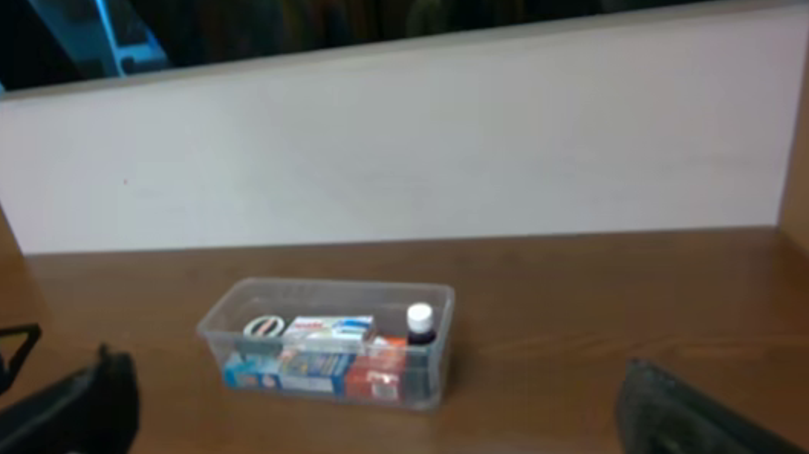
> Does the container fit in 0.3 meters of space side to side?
yes
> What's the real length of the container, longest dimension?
0.309 meters
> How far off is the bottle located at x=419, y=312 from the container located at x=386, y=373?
0.082 meters
